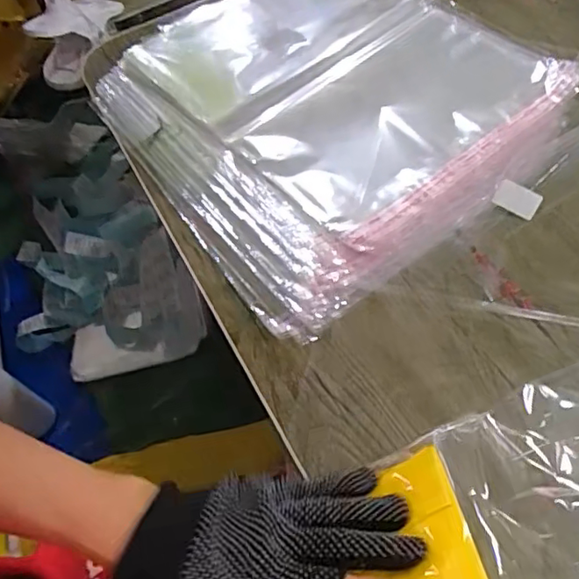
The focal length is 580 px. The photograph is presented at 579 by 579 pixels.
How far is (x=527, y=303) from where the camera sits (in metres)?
0.454

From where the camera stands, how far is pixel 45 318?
3.648ft

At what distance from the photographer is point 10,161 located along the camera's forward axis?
4.417ft

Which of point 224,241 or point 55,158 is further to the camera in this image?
point 55,158

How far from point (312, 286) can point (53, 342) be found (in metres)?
0.755

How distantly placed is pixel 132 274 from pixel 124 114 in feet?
1.703

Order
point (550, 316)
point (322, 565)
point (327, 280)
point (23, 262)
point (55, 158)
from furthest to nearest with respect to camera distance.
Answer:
point (55, 158)
point (23, 262)
point (327, 280)
point (550, 316)
point (322, 565)

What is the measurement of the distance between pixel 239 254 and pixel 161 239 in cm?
63.6

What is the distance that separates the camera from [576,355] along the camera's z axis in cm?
41.3

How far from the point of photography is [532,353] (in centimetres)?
42.6

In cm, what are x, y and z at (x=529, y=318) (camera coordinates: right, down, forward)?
(19.1, 2.3, 44.6)

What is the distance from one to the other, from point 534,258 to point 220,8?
0.533m

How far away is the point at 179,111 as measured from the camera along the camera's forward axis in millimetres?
668

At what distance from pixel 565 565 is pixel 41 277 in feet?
3.326

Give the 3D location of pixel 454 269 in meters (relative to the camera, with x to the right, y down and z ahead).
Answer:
(0.141, -0.017, 0.482)

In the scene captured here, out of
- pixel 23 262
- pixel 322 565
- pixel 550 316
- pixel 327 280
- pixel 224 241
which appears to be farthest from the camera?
pixel 23 262

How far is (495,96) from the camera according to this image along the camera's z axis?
0.575 m

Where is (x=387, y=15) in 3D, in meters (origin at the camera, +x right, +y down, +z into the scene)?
(0.118, -0.329, 0.684)

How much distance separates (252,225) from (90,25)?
429 millimetres

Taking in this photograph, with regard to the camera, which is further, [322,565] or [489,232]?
[489,232]

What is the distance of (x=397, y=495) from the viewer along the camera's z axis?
0.358 m

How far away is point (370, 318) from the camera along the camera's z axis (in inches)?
18.58

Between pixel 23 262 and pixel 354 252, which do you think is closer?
pixel 354 252
